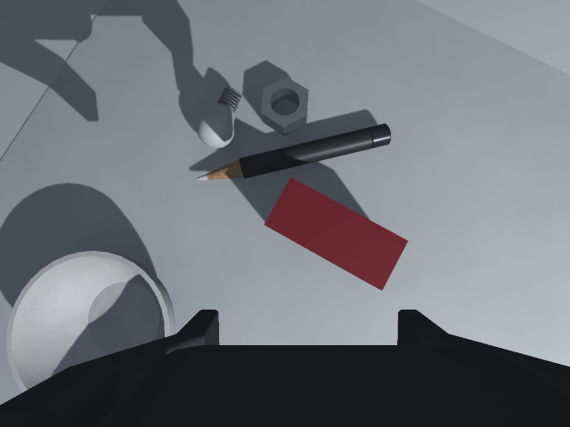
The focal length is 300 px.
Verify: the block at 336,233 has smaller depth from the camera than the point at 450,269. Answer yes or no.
yes
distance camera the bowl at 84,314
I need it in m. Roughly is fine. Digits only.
0.21
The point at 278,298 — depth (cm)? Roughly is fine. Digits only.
21
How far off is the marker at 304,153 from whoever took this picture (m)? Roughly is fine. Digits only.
0.21
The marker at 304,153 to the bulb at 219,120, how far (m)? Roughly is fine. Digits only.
0.06
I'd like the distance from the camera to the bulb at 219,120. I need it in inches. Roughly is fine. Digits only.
8
